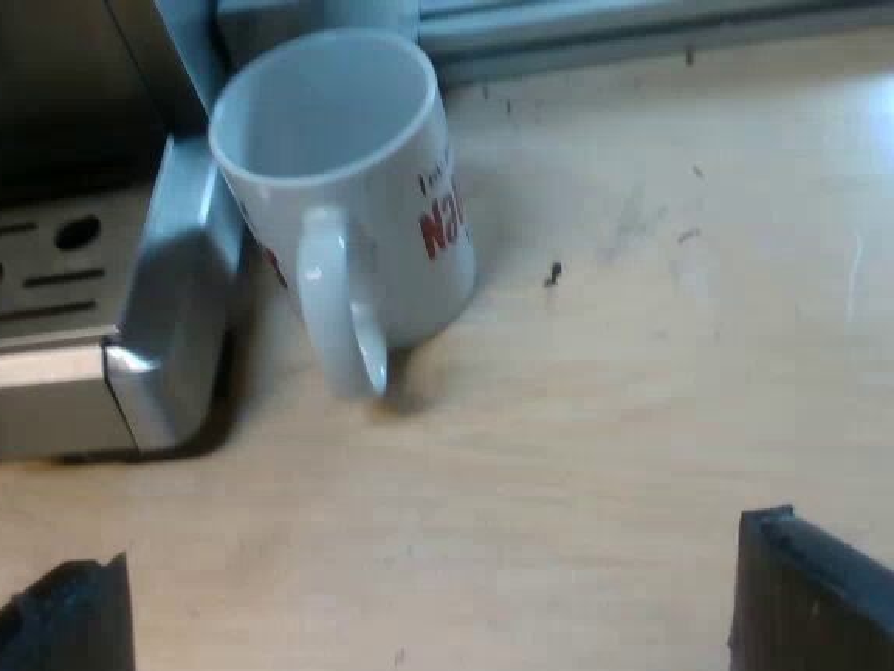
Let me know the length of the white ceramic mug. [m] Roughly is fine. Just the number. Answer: 0.12
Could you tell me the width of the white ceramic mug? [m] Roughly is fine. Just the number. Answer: 0.08
